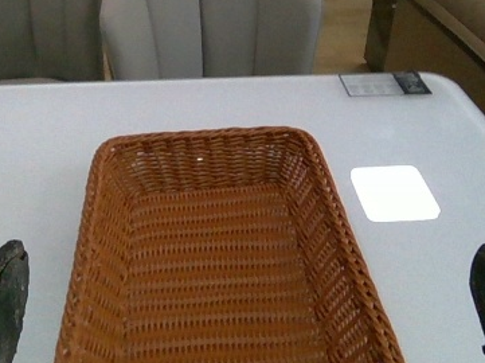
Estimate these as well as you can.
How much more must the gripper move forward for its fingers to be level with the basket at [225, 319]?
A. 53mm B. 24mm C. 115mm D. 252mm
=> D.
